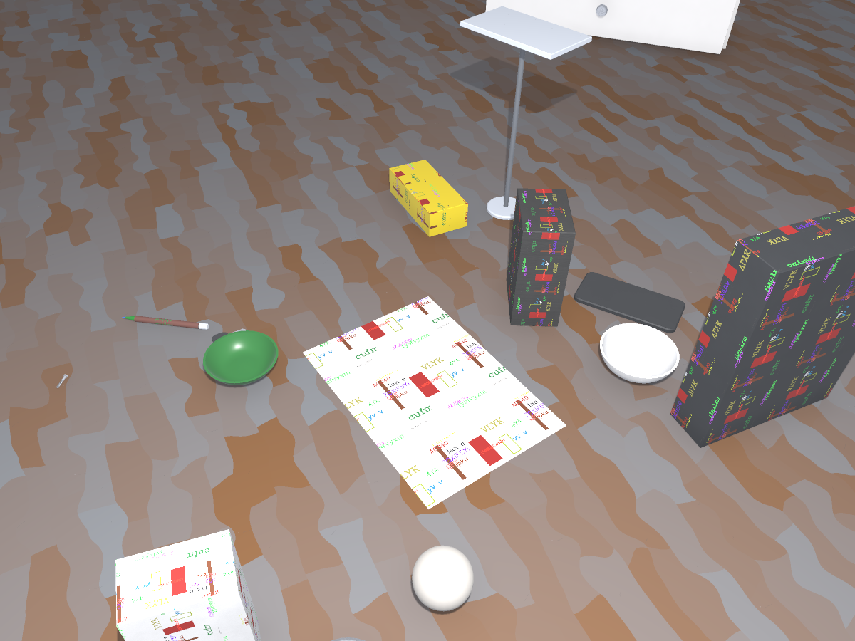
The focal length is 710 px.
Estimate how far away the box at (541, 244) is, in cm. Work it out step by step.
True span ≈ 19.0 cm
Edges: (532, 325), (548, 189)
Span in pixels = √((548 - 532)² + (325 - 189)²) = 137 px
Distance from the camera = focal length × true span / span in pixels = 710 × 19.0 / 137 = 98.5 cm
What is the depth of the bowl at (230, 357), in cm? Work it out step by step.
True span ≈ 9.4 cm
Edges: (203, 357), (276, 357)
Span in pixels = 276 - 203 = 73 px
Distance from the camera = focal length × true span / span in pixels = 710 × 9.4 / 73 = 91.4 cm
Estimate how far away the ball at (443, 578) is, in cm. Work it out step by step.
True span ≈ 5.9 cm
Edges: (412, 578), (473, 578)
Span in pixels = 473 - 412 = 61 px
Distance from the camera = focal length × true span / span in pixels = 710 × 5.9 / 61 = 68.7 cm
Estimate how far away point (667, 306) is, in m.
1.036
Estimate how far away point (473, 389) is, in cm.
92.1
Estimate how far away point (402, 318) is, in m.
1.018
